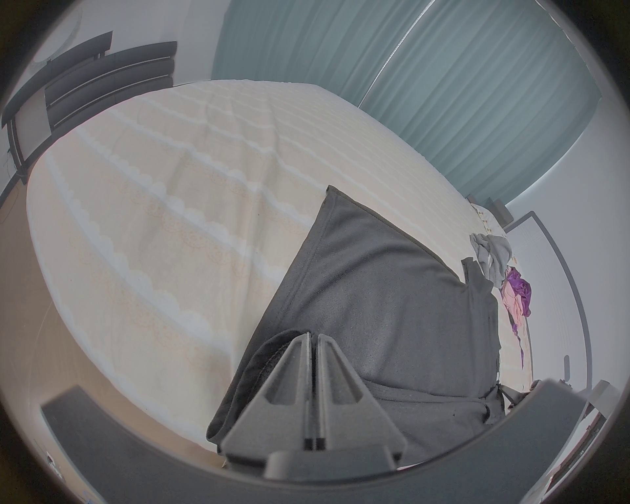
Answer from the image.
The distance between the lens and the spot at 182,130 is 188 mm.
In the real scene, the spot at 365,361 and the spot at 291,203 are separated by 190 mm, point to point.
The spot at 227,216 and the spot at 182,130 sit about 196 mm from each other.
